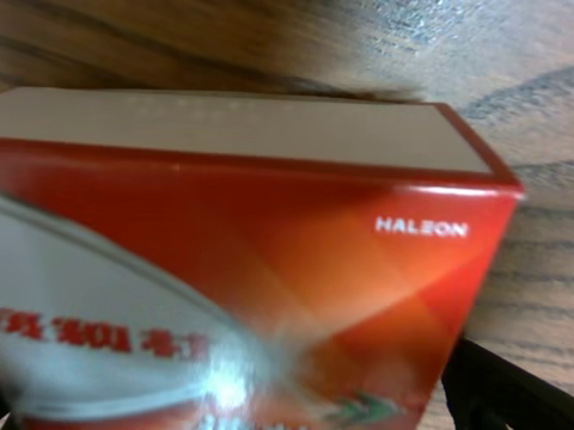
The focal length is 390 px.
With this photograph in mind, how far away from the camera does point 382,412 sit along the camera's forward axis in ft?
0.214

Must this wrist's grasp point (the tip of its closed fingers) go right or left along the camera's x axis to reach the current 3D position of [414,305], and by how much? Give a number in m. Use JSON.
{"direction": "right", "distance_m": 0.026}

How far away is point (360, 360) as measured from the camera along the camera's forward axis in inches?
2.33

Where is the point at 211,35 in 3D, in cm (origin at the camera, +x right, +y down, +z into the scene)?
(-1.2, -2.9, 6.2)

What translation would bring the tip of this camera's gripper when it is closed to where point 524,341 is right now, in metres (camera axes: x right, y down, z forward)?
(0.065, -0.004, 0.001)

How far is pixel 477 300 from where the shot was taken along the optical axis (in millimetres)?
90

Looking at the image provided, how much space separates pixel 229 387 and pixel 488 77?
6.5 centimetres

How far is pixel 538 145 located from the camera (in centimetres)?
7.1

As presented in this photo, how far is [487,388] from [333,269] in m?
0.055

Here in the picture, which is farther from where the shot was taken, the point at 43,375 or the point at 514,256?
the point at 514,256

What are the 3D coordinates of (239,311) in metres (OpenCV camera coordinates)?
(-0.007, 0.013, 0.054)

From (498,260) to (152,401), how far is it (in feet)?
0.238

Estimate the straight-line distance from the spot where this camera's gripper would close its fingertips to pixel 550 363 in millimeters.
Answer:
73

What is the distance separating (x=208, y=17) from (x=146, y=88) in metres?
0.016

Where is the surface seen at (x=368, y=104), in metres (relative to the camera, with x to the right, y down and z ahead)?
(0.014, -0.019, 0.066)

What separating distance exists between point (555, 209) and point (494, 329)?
3.2 cm

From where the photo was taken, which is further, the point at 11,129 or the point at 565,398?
the point at 565,398

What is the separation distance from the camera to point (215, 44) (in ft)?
0.206

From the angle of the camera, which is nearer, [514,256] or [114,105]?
[114,105]

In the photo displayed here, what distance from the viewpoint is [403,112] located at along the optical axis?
0.209ft

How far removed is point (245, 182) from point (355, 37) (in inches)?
1.33

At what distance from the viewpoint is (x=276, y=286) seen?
52 millimetres

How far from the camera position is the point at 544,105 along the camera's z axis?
0.223 feet

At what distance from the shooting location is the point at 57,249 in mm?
48
